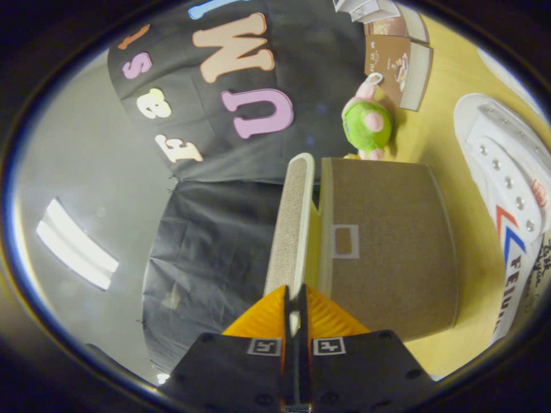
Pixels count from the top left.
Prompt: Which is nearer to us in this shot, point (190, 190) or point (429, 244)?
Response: point (429, 244)

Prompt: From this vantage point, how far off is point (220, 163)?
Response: 115.8 cm

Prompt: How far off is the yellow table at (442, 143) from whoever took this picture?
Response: 16.9 cm

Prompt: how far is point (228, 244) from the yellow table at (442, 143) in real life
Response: 102.0 cm

